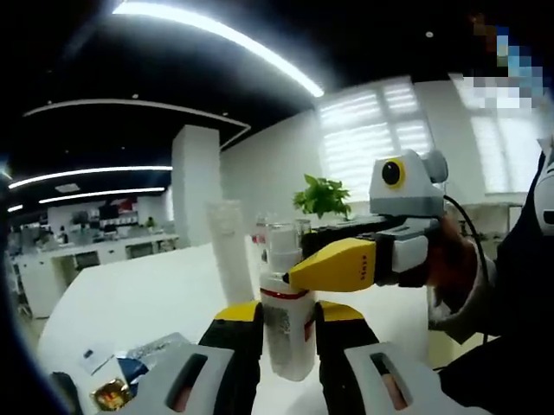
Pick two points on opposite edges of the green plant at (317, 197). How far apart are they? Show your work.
Actual span ~ 32.4 cm
Opposite edges: (296, 193), (345, 203)
Span in the image = sqrt((345 - 296)**2 + (203 - 193)**2) = 50 px
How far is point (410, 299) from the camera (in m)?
0.23
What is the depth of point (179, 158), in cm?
252.6
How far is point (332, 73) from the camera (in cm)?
196.1
